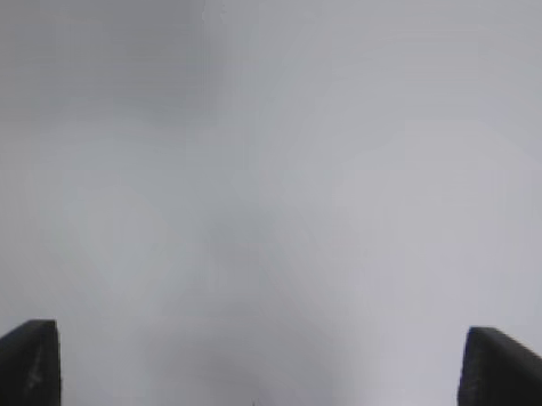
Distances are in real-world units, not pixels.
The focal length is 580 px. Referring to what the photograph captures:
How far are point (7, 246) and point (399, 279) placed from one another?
207mm

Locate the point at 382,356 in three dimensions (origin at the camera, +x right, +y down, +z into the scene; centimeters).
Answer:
(6.2, 8.5, 32.4)

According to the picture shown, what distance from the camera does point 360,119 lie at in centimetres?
29.1

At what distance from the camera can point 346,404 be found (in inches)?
13.03

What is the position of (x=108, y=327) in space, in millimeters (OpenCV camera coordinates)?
(-88, 68, 318)

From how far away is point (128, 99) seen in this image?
28.6 cm

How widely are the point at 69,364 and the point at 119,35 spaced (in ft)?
0.587

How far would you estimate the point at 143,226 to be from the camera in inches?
11.95

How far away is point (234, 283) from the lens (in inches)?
12.31

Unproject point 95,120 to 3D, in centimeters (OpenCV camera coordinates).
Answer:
(-8.7, -4.1, 28.9)

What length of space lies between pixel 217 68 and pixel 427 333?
0.590ft

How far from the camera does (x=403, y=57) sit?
0.285 metres

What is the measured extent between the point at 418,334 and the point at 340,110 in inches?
5.14

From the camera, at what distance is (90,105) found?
28.7 cm

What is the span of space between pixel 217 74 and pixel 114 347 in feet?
0.519

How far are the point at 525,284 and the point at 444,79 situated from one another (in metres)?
0.118

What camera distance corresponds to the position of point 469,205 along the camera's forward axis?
0.304 m

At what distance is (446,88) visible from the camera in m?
0.289
